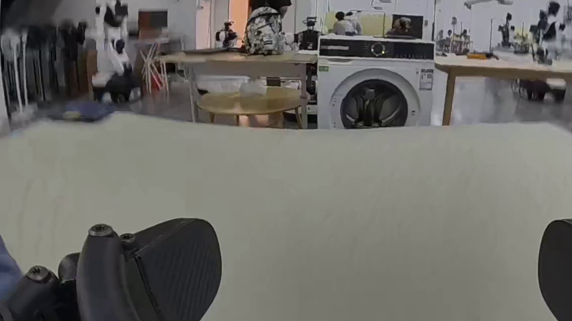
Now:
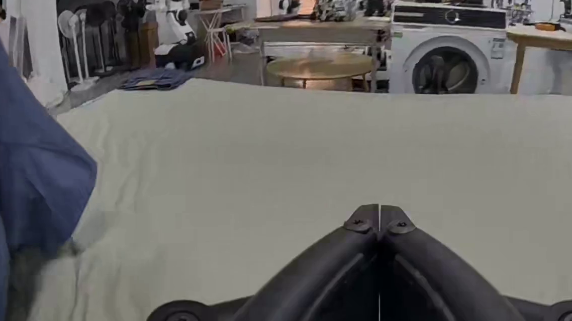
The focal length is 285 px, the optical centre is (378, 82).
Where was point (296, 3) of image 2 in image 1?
[232, 35]
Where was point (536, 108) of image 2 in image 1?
[461, 139]
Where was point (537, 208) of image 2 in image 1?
[453, 250]
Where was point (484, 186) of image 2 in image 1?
[395, 228]
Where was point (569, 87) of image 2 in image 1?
[508, 111]
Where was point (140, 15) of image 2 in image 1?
[80, 42]
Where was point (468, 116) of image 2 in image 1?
[388, 152]
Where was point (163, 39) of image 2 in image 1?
[101, 69]
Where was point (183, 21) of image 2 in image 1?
[120, 50]
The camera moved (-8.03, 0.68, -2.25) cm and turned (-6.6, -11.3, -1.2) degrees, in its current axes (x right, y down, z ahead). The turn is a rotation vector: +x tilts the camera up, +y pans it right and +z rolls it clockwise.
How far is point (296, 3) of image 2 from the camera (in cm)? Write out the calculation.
In image 1: (232, 35)
Lens distortion: too large to triangulate
Estimated depth ≈ 363.2 cm
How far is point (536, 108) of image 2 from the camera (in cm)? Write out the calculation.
In image 1: (461, 139)
Lens distortion: too large to triangulate
Estimated depth ≈ 83.1 cm
